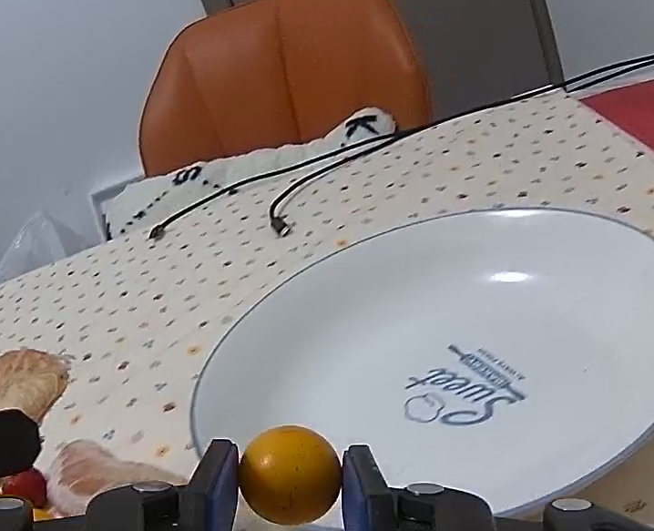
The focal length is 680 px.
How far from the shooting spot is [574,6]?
1.545 meters

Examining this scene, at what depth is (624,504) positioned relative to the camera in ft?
0.667

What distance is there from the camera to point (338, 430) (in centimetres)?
28.1

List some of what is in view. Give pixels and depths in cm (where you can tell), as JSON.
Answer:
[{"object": "small red fruit", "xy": [28, 485]}, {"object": "small round orange fruit", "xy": [289, 474], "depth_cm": 13.2}]

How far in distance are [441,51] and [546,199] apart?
1.476 meters

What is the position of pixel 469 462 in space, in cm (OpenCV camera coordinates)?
(5.3, 7.2, 24.1)

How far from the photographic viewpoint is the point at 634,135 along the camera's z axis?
477mm

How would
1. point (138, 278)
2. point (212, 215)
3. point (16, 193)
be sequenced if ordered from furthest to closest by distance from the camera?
point (16, 193)
point (212, 215)
point (138, 278)

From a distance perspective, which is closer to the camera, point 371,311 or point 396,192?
point 371,311

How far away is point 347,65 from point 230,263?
1.816 ft

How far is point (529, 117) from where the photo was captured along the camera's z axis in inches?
22.68

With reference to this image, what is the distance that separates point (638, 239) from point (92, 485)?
261 mm

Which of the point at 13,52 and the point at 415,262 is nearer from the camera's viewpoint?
the point at 415,262

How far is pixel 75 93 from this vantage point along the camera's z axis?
1752 millimetres

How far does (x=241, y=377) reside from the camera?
0.298 meters

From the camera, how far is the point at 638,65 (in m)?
0.574

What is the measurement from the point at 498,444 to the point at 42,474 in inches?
8.58

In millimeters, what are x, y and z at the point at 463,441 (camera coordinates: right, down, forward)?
(53, 67, 252)
